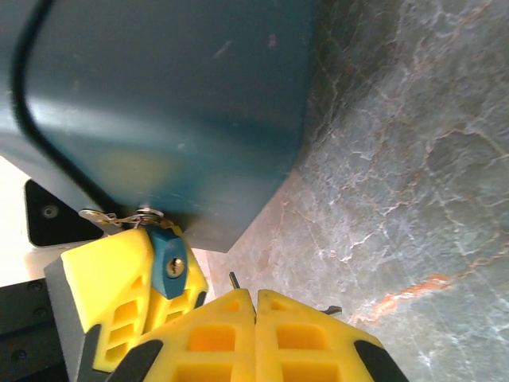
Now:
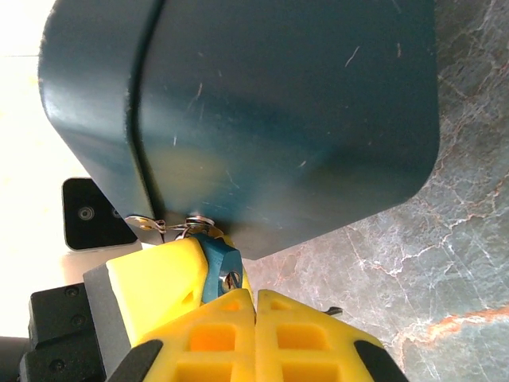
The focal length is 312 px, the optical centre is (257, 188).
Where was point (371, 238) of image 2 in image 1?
[326, 229]
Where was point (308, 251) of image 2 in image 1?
[278, 245]
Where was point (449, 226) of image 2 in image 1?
[384, 214]
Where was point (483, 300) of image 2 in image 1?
[411, 277]
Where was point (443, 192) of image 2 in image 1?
[377, 183]
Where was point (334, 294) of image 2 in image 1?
[301, 284]
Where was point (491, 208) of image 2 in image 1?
[411, 196]
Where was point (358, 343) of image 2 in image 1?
on the gripper
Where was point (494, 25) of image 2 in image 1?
[403, 39]
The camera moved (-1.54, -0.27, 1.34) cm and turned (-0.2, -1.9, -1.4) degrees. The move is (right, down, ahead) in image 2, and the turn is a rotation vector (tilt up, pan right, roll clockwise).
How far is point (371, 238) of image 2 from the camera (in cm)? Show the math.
Match in image 1: (326, 229)
Lens distortion: small
Corrected for the turn = (326, 229) rotated by (0.2, 1.9, 1.4) degrees = (336, 230)
Shift in x = 336 - 371 = -35 px
Pixels from centre = 336 - 257 = 79 px
Depth = (focal length · move right - pixels from centre · move ahead) / shift = (312 · (-1.54) - 79 · 1.34) / (-35) = (-480.48 - 105.86) / (-35) = -586.34 / (-35) = 16.8 cm
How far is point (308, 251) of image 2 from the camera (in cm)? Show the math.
Match in image 1: (278, 245)
Lens distortion: small
Corrected for the turn = (278, 245) rotated by (0.2, 1.9, 1.4) degrees = (287, 245)
Shift in x = 287 - 308 = -21 px
Pixels from centre = 287 - 257 = 30 px
Depth = (focal length · move right - pixels from centre · move ahead) / shift = (312 · (-1.54) - 30 · 1.34) / (-21) = (-480.48 - 40.2) / (-21) = -520.68 / (-21) = 24.8 cm
